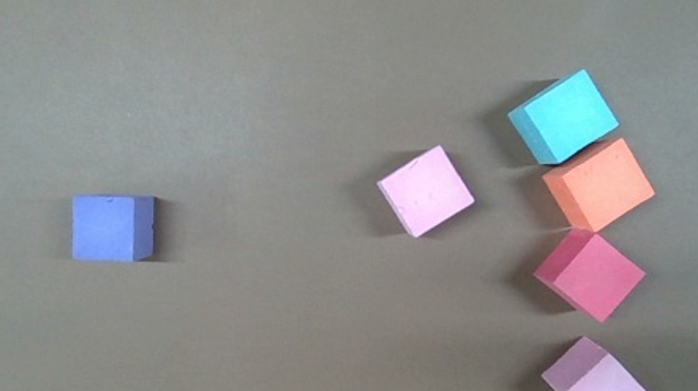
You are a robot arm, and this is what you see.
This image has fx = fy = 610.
- quick one: does the pink block @ [427, 193] move right or left to get to the orange block @ [602, 182]? Format: JSON
- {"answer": "right"}
- Is the width of the blue block @ [559, 122] smaller than 37 mm? Format: JSON
- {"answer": false}
- From the pink block @ [427, 193], which vertical direction in the image leads to the blue block @ [559, 122]? Say up or down. Format: JSON
- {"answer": "up"}
- Keeping the blue block @ [559, 122] where it is, which way must the pink block @ [427, 193] be moved to reach it, right or left? Format: JSON
- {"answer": "right"}
- In the image, going from the blue block @ [559, 122] to the orange block @ [602, 182], is the direction up or down? Format: JSON
- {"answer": "down"}
- is the pink block @ [427, 193] more than 50 mm across
Format: JSON
- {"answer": true}
